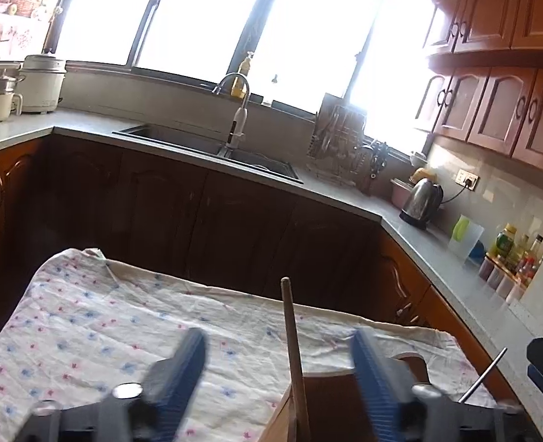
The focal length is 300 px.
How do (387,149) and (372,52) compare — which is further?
(372,52)

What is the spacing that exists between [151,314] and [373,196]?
1427 millimetres

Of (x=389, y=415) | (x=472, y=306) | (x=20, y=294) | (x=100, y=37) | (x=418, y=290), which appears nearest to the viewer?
(x=389, y=415)

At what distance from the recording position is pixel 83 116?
50.28 inches

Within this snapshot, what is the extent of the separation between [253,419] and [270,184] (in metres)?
0.92

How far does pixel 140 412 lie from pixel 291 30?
1.93 metres

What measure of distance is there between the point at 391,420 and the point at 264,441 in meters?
0.18

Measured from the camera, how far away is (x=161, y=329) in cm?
35.7

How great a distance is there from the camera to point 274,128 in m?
1.60

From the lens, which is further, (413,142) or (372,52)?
(413,142)

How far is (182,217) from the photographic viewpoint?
1.16m

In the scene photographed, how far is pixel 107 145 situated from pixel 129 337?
937mm

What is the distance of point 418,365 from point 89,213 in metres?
1.28

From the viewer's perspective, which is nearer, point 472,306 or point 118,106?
point 472,306

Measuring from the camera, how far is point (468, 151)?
1382 millimetres

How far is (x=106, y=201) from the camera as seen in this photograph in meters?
1.10

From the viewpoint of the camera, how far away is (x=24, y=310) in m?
0.28

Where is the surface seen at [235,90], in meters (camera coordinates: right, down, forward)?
(-0.187, -0.693, 1.496)

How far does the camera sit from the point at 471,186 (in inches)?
54.10

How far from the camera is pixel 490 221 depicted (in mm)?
1182

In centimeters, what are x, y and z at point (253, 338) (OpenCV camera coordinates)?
(-2.6, 16.0, 39.7)

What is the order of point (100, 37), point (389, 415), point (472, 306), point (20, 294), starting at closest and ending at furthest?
point (389, 415), point (472, 306), point (20, 294), point (100, 37)

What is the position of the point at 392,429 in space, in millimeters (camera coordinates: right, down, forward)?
(34, 57, 65)
